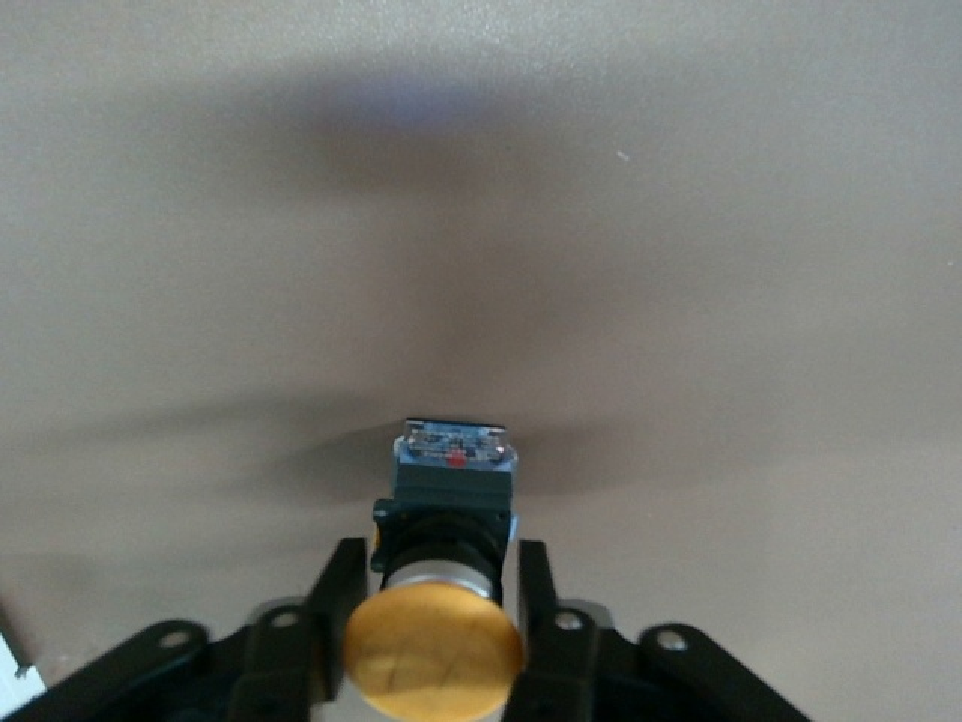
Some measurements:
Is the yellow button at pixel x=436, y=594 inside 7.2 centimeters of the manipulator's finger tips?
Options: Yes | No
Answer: Yes
